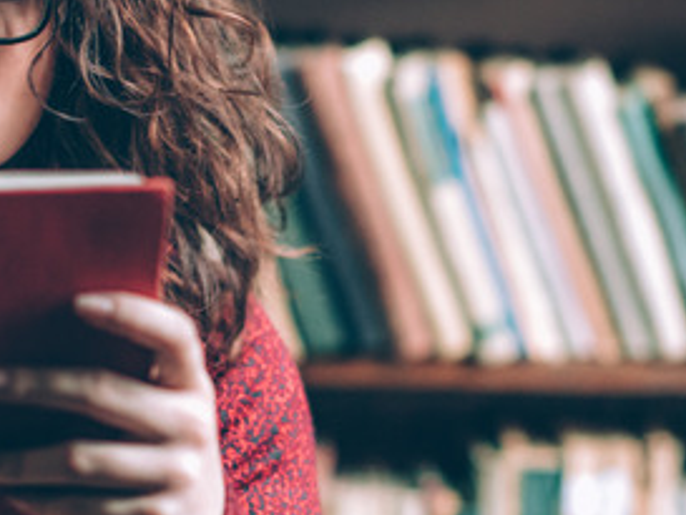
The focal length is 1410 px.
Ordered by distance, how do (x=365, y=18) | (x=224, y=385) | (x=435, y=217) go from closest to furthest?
(x=224, y=385), (x=435, y=217), (x=365, y=18)

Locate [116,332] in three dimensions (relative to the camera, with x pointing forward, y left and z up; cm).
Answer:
(64, 10, -3)

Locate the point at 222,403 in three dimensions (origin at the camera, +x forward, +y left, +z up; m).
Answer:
(0.96, 0.08, -0.10)

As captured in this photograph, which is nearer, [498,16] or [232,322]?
[232,322]

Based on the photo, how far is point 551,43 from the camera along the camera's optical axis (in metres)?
1.67

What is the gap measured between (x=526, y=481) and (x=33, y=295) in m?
0.89

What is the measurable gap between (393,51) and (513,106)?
0.74 feet

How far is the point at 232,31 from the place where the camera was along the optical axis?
3.73 ft

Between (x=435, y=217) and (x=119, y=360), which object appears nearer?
(x=119, y=360)

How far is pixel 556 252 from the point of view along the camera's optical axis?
55.6 inches

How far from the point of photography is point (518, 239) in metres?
1.40

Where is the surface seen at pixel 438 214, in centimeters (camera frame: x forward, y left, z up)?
(139, -9, 4)

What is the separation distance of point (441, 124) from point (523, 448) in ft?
1.14

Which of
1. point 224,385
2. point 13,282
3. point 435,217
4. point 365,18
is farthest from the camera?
point 365,18

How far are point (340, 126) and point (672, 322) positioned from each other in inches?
15.1

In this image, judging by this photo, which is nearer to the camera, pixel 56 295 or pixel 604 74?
pixel 56 295

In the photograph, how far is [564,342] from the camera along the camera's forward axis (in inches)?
56.1

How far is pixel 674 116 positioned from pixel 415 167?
267 mm

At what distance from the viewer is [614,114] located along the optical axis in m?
1.42

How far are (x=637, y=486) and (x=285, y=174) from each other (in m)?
0.55

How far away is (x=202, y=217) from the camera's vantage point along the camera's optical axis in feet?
3.34

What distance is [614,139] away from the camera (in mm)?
1410

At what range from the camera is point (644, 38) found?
5.50 ft
